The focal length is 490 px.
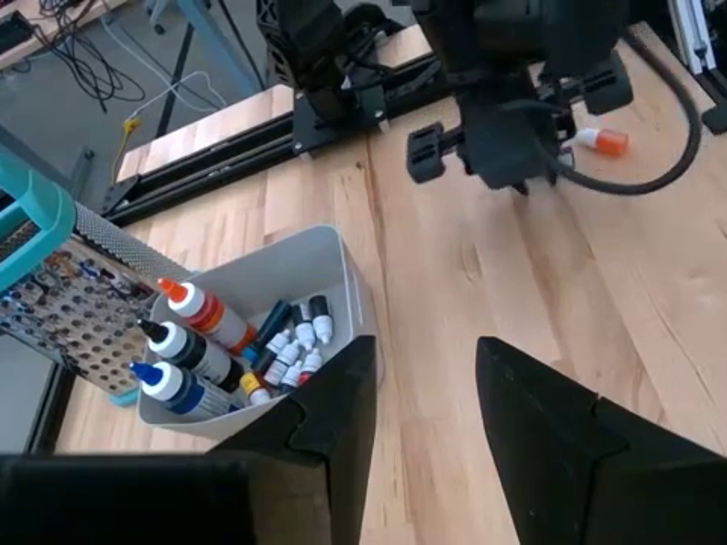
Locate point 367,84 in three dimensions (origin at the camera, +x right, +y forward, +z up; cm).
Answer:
(0.5, 61.0, 23.4)

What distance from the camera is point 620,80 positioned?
13.43 inches

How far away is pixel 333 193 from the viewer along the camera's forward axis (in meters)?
0.574

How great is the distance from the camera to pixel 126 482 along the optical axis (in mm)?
35

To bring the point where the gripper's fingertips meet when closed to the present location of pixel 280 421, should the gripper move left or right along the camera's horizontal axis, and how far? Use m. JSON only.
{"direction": "left", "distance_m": 0.026}

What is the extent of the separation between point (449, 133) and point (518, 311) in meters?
0.160

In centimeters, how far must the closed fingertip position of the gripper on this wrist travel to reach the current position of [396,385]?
30.9

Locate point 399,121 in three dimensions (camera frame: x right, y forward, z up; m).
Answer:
(0.044, 0.598, 0.184)

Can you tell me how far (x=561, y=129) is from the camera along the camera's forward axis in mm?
381

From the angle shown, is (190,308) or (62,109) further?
(62,109)

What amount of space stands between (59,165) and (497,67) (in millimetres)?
3393

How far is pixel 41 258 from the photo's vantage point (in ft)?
1.297

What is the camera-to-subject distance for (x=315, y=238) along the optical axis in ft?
1.428

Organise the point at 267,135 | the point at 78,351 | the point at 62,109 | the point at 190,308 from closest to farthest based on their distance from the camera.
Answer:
the point at 190,308 < the point at 78,351 < the point at 267,135 < the point at 62,109

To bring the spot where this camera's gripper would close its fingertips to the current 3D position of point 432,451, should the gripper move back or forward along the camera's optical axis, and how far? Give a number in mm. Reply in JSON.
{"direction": "forward", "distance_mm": 258}

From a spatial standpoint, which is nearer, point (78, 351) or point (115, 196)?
point (78, 351)

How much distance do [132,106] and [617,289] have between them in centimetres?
340.4

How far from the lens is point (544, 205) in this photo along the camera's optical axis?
1.465 feet

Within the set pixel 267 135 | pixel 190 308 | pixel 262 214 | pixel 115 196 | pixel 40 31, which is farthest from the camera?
pixel 40 31

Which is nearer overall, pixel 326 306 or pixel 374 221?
pixel 326 306

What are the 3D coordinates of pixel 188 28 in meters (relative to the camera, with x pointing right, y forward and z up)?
(-1.215, 3.463, 1.706)

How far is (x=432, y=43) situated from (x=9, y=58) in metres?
2.097

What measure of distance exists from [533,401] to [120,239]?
0.468 meters

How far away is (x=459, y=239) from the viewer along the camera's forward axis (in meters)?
0.465

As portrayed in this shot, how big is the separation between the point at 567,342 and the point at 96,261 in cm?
39.6

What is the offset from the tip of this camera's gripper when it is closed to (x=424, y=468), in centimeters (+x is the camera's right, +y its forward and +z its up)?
(3.1, 25.3, -12.6)

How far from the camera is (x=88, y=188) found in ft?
9.256
